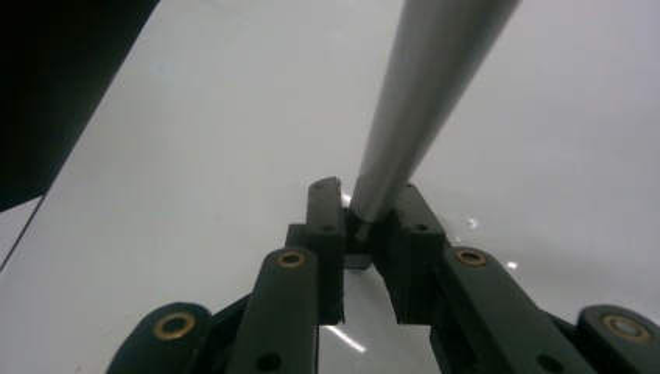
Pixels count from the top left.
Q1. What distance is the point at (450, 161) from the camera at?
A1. 18.6 centimeters

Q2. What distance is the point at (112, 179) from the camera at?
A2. 23.3 centimeters

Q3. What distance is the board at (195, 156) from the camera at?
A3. 22.2 centimeters

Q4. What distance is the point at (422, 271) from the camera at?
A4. 7.7 centimeters

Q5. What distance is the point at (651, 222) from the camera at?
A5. 15.6 centimeters

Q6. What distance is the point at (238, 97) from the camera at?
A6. 22.8 centimeters

